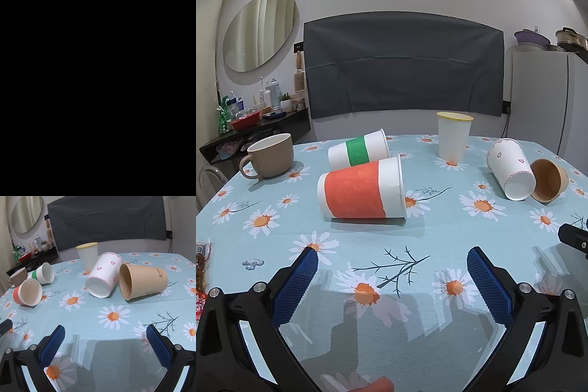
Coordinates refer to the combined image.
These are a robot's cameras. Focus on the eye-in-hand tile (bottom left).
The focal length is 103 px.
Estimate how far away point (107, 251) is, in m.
0.94
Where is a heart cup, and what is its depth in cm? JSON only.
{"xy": [104, 276], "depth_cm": 18.3}
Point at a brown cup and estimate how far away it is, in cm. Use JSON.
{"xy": [144, 281], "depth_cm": 15.8}
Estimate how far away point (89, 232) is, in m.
0.83
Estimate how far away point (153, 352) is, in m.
0.11
